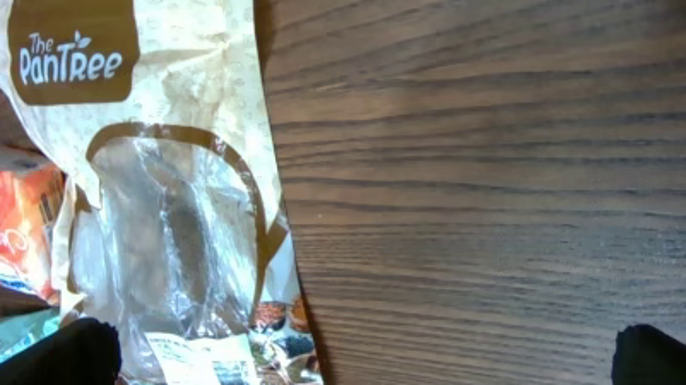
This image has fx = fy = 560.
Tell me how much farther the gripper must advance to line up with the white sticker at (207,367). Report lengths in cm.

10.1

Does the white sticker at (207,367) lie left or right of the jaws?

left

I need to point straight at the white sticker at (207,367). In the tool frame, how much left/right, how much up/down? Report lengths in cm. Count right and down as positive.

(-7.1, 10.9)

